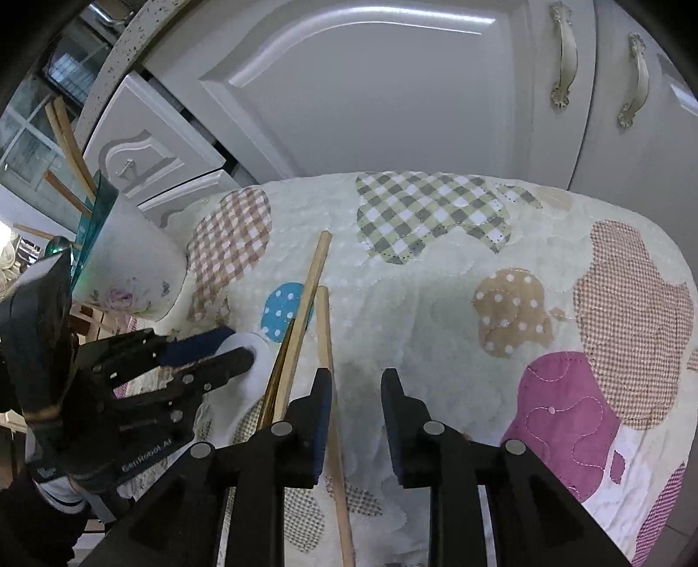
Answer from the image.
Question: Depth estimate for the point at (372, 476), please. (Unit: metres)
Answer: 0.124m

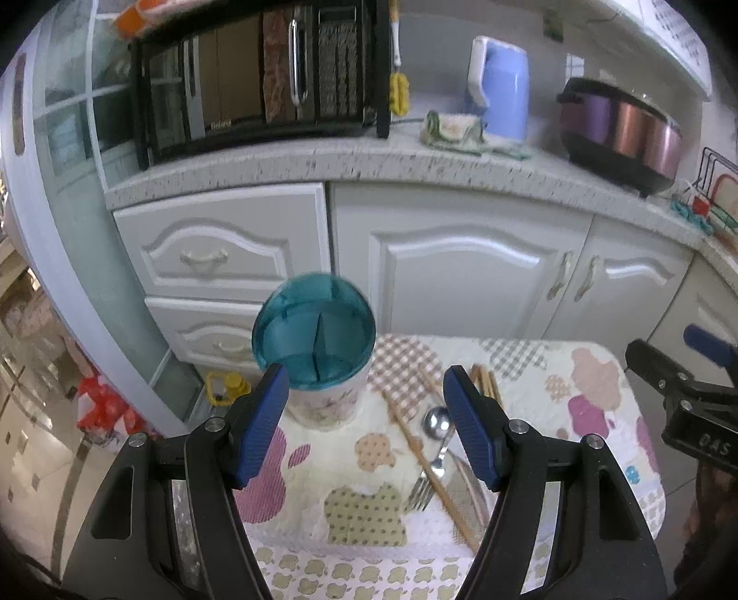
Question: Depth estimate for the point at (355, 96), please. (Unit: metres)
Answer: 0.359m

